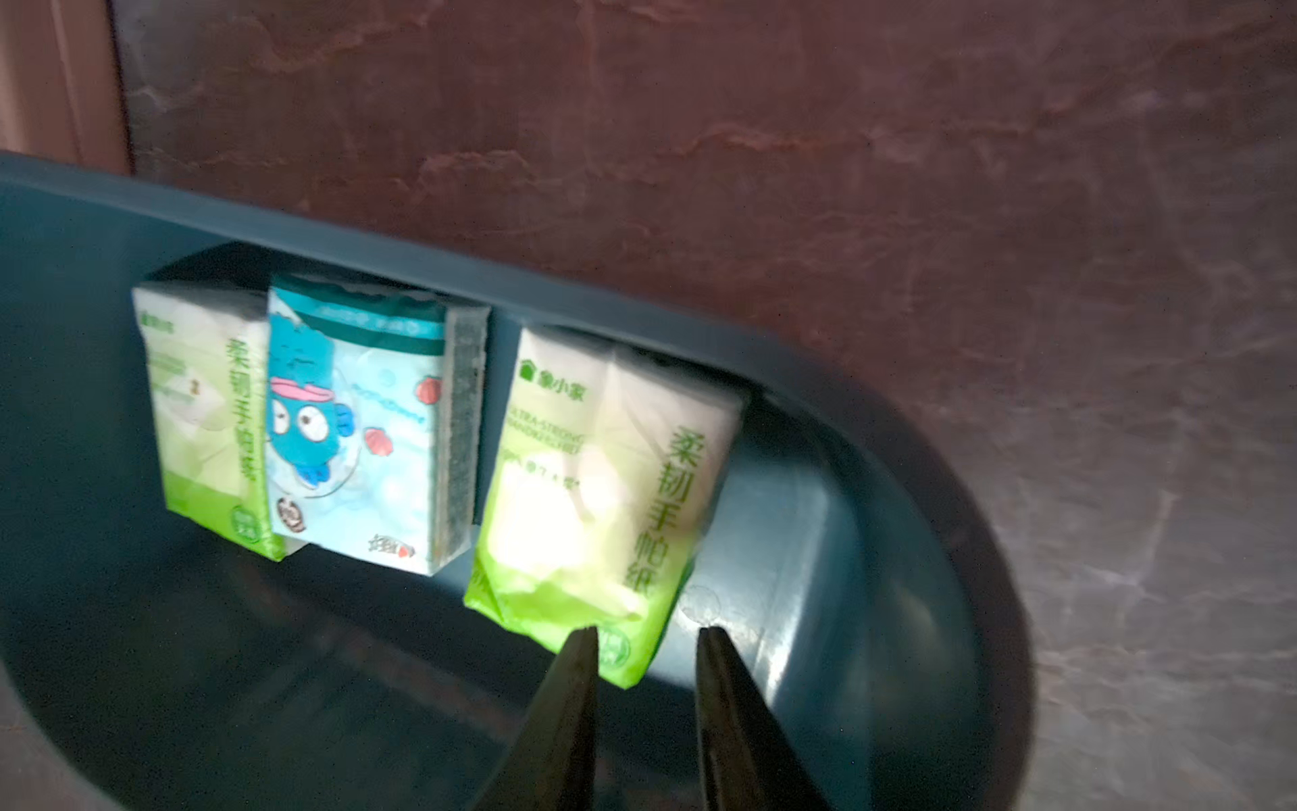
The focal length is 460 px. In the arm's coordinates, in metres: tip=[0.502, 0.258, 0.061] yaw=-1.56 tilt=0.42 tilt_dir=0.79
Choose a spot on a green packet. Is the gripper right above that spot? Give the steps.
Green packet: at (619, 429)
Where the gripper would land: (657, 621)
Gap right in the image ≈ -0.010 m
Gap up in the image ≈ 0.042 m
Image right, in the arm's axes = (cos(yaw), sin(yaw)) = (cos(-1.56), sin(-1.56)) = (0.011, -1.000)
Image up, in the arm's axes = (-sin(yaw), cos(yaw)) = (1.000, 0.011)
Move = gap right × image right + gap up × image up = -0.010 × (0.011, -1.000) + 0.042 × (1.000, 0.011) = (0.042, 0.010) m
New position = tip + move = (0.502, 0.258) + (0.042, 0.010) = (0.544, 0.268) m
Length of the move = √(0.042² + 0.010²) = 0.043 m
Lined up (within 0.02 m)? 0.043 ≥ 0.02, so no
